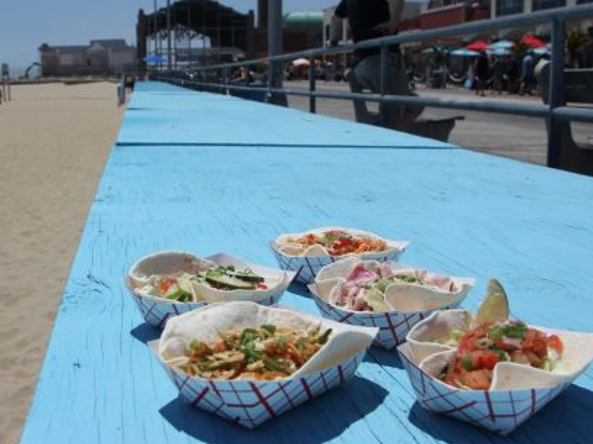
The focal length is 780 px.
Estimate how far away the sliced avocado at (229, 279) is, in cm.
157.1
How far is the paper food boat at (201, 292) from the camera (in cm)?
161.7
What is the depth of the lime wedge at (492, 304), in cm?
135.7
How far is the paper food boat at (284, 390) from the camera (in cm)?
120.9
